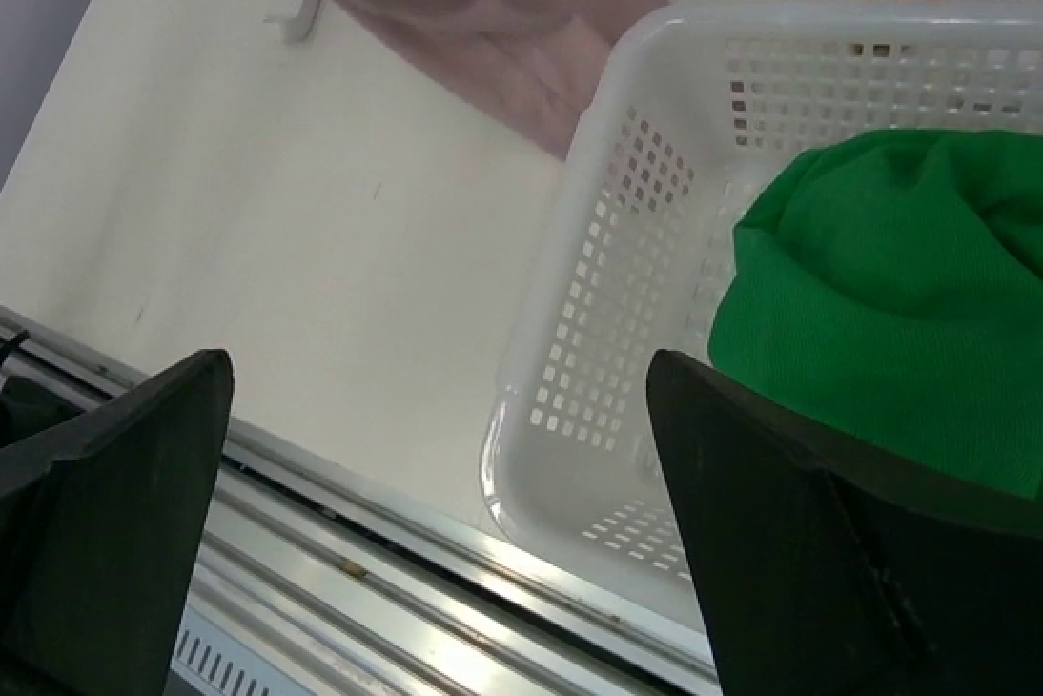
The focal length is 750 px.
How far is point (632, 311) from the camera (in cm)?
39.1
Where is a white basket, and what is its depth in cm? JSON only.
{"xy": [712, 94], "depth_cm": 38.0}
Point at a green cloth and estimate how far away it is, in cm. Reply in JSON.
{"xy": [885, 307], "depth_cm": 27.3}
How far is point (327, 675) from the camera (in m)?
0.448
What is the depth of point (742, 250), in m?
0.348
